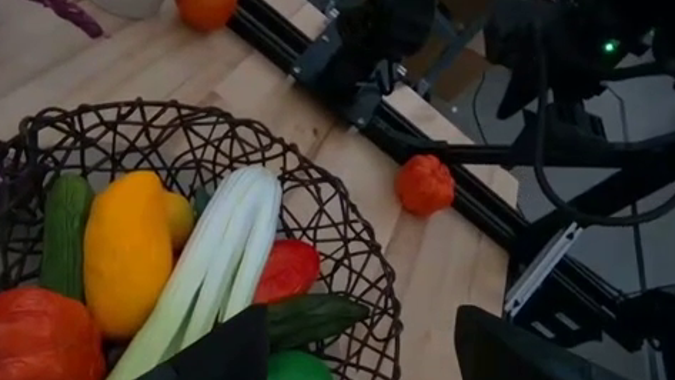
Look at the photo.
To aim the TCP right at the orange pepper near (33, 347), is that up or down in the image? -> Down
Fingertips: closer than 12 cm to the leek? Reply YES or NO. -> NO
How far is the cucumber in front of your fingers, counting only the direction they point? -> 20.5 cm
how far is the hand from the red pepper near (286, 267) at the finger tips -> 27.7 cm
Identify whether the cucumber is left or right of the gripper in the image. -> Left
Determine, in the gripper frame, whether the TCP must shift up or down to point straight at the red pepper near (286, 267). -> Down
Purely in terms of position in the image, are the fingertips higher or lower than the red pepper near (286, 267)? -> Lower
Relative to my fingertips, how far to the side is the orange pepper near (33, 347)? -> 16.4 cm left
